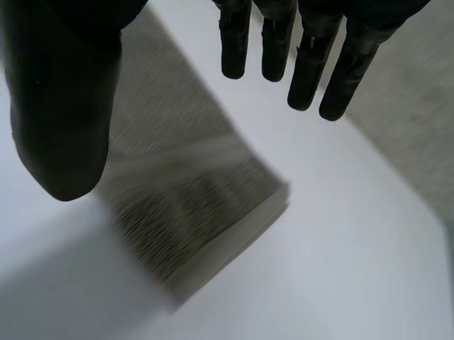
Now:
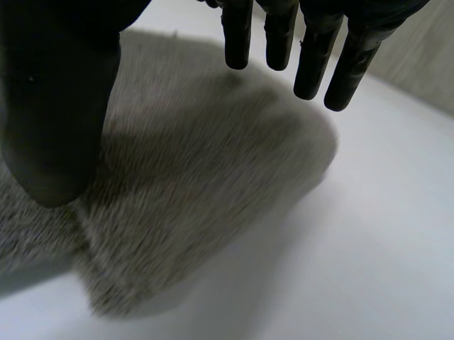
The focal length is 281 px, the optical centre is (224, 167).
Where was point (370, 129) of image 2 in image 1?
[213, 53]
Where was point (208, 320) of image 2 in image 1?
out of view
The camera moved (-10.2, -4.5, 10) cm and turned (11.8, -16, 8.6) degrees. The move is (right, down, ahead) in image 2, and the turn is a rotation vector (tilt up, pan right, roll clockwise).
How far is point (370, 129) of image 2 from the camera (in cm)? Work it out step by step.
Same point in image 1: (213, 53)
Lens distortion: small
With the camera's turn undone = (213, 53) rotated by (-11.8, 16, -8.6) degrees = (279, 112)
Shift in x = 279 − 370 = -91 px
Pixels from centre = 279 − 224 = 55 px
Depth = (focal length × move right − pixels from centre × move ahead) ÷ shift = (281 × (-10.2) − 55 × 10) ÷ (-91) = (-2866.2 − 550) ÷ (-91) = -3416.2 ÷ (-91) = 37.5 cm
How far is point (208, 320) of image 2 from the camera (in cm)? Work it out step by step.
Same point in image 1: out of view, so can't triangulate
Depth by eye ≈ 12.4 cm
